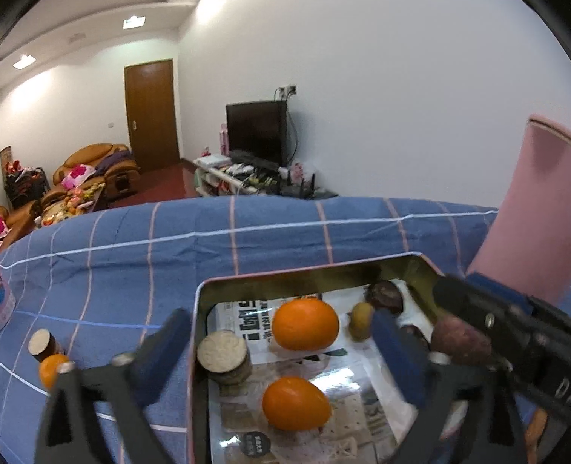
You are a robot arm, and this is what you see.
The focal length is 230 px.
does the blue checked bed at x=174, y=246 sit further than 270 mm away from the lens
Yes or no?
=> no
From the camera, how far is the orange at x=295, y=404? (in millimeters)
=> approximately 99 mm
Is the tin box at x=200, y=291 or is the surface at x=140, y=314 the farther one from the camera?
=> the surface at x=140, y=314
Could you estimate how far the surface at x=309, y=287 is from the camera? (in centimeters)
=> approximately 19.1 cm
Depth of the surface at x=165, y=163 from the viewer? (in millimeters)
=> approximately 3744 mm
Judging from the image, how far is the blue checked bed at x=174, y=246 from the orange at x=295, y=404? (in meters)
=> approximately 0.177 m
